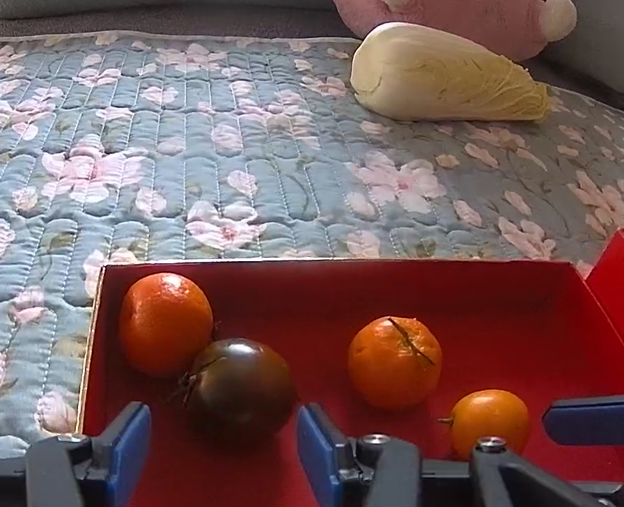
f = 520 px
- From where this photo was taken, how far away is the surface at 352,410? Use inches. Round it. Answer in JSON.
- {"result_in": 8}
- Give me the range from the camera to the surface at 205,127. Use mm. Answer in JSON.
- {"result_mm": 363}
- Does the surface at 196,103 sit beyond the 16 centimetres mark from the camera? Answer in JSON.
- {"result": true}
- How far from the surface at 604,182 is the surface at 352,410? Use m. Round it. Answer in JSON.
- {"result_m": 0.36}
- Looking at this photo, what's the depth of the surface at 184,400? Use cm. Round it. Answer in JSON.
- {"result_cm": 19}
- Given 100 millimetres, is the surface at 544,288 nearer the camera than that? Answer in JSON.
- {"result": false}
